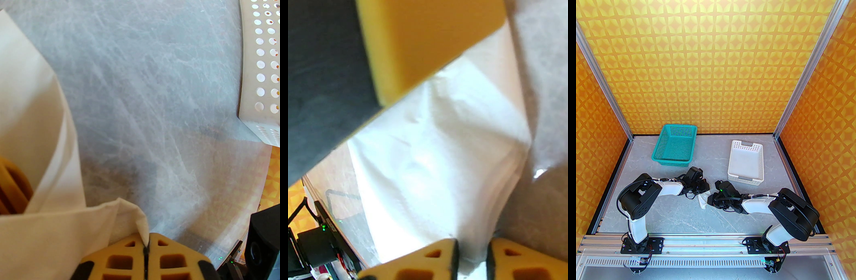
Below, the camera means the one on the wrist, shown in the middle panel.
what correction lines the end effector up with the paper napkin @ 446,145? horizontal and vertical
0.8 cm left, 3.5 cm up.

What is the remaining forward travel for the fingers to reach the paper napkin @ 446,145?
1.2 cm.

